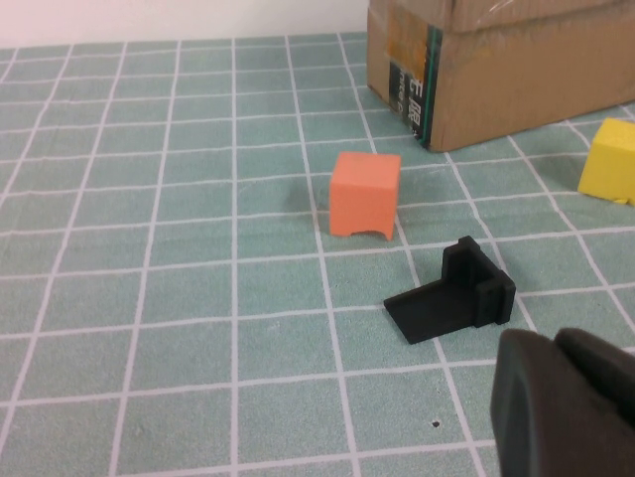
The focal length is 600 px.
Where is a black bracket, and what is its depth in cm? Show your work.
Position in the image: (451, 289)
Endpoints: (408, 342), (497, 267)
Apparent span = √((497 − 408)² + (342 − 267)²) = 116 px
True span ≈ 5.5 cm
Distance from the camera = focal length × true span / apparent span = 600 × 5.5 / 116 = 28.4 cm
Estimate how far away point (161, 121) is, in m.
0.455
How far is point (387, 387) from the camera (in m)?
0.270
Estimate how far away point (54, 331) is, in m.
0.301
